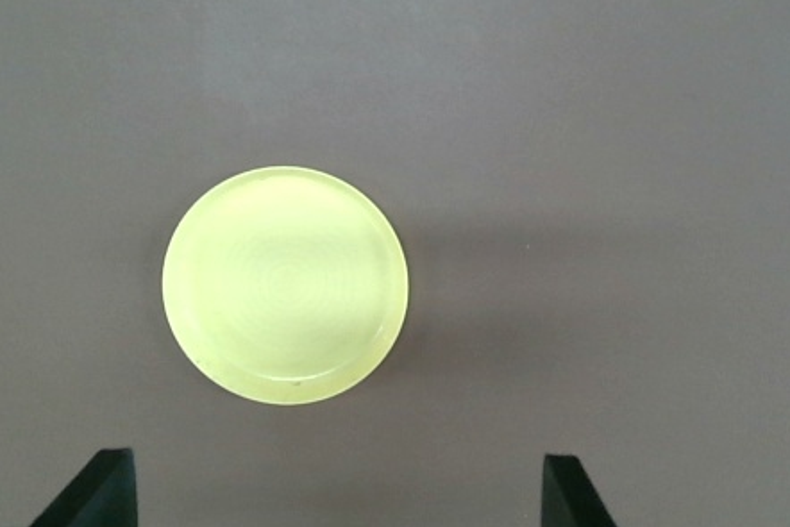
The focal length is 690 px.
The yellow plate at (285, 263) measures 18 cm across.
